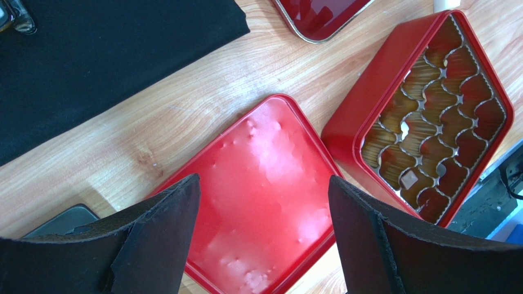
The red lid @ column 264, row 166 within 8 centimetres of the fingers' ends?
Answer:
no
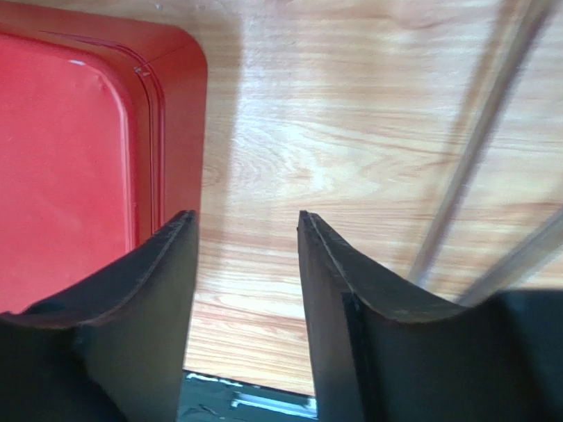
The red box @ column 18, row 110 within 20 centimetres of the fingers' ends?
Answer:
yes
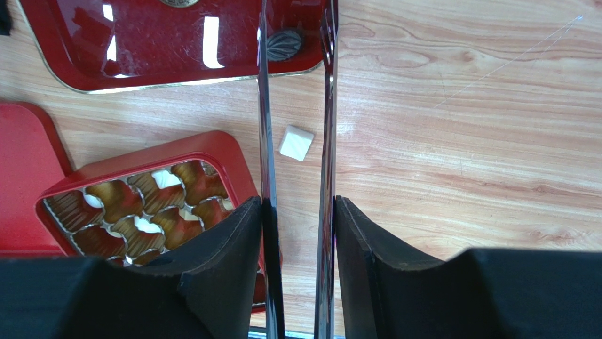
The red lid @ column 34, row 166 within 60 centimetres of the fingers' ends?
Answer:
yes
